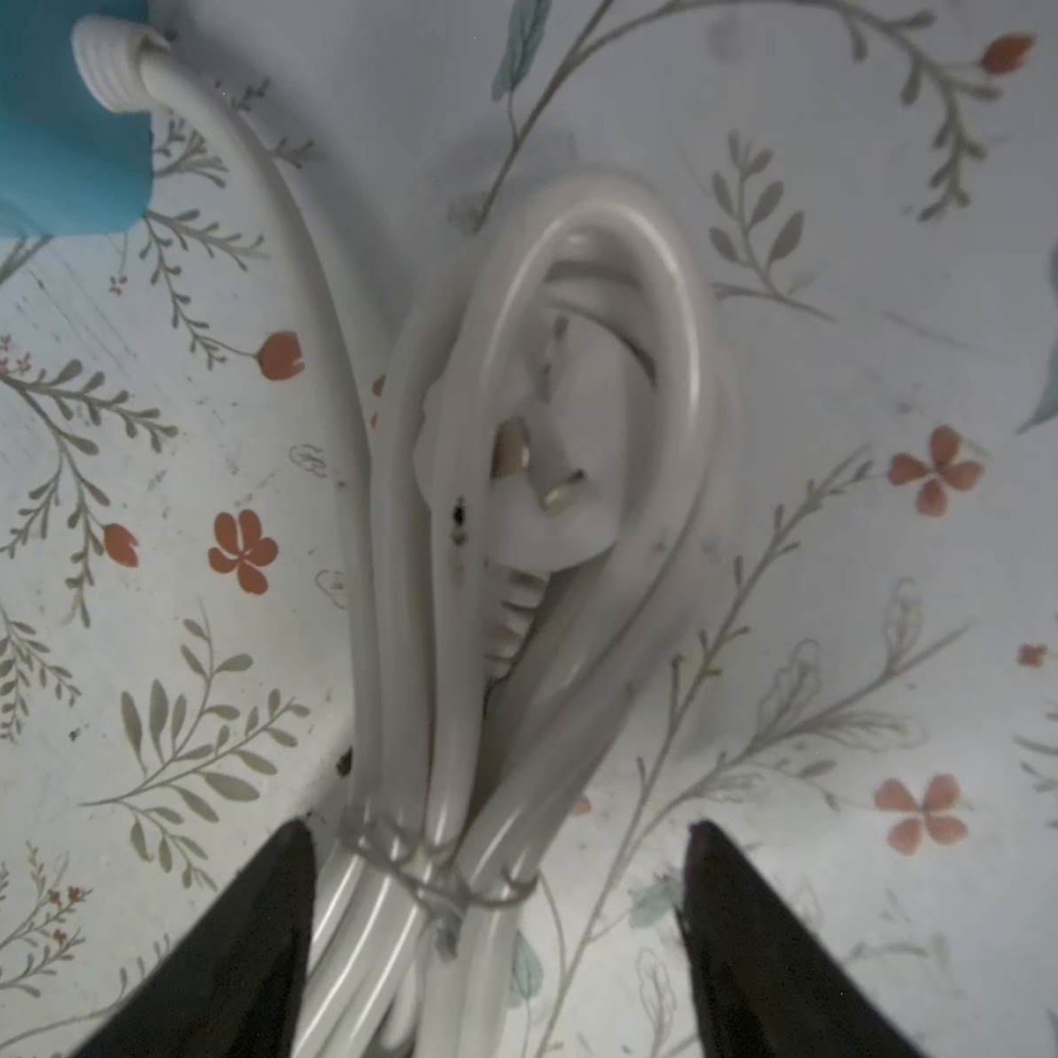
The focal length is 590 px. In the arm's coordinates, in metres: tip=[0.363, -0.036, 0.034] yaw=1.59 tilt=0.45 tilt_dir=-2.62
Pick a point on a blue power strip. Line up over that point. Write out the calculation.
Blue power strip: at (11, 160)
Spot straight below the gripper: (534, 783)
Error right in the image ≈ -0.089 m
Error up in the image ≈ 0.107 m
Image right, in the arm's axes = (cos(yaw), sin(yaw)) = (cos(1.59), sin(1.59)) = (-0.019, 1.000)
Image up, in the arm's axes = (-sin(yaw), cos(yaw)) = (-1.000, -0.019)
Move = error right · image right + error up · image up = -0.089 · (-0.019, 1.000) + 0.107 · (-1.000, -0.019) = (-0.105, -0.091) m
Goal = tip + move = (0.363, -0.036) + (-0.105, -0.091) = (0.258, -0.127) m
Distance to move = √((-0.105)² + (-0.091)²) = 0.139 m
Lined up before moving (within 0.02 m)? 0.139 ≥ 0.02, so no
